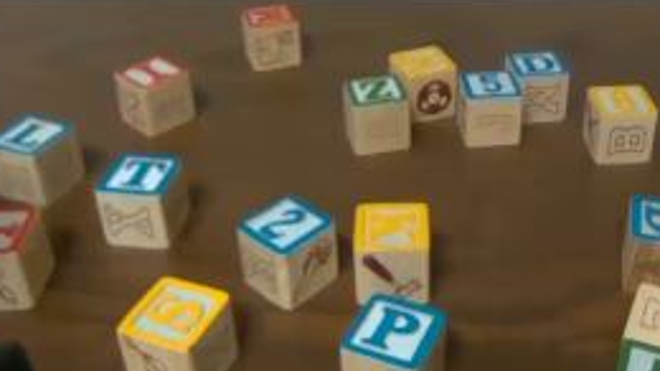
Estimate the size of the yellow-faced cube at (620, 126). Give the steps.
True span: about 4.2 cm
Opposite edges: (620, 85), (620, 163)
Span in the image = 163 - 85 = 78 px
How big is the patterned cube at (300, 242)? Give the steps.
True span: about 4.3 cm
Opposite edges: (247, 278), (332, 222)
Span in the image = sqrt((332 - 247)^2 + (278 - 222)^2) = 102 px
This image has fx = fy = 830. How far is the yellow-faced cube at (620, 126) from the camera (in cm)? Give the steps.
Distance from the camera = focal length * true span / span in the image = 830 * 4.2 / 78 = 44.7 cm
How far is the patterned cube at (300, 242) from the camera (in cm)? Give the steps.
Distance from the camera = focal length * true span / span in the image = 830 * 4.3 / 102 = 35.0 cm
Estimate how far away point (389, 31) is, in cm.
57.4
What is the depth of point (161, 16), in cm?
58.5
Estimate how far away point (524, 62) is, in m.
0.467
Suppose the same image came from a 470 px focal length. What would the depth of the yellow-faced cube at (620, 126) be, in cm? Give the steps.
Distance from the camera = focal length * true span / span in the image = 470 * 4.2 / 78 = 25.3 cm
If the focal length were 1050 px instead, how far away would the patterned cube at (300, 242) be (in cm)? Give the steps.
Distance from the camera = focal length * true span / span in the image = 1050 * 4.3 / 102 = 44.3 cm
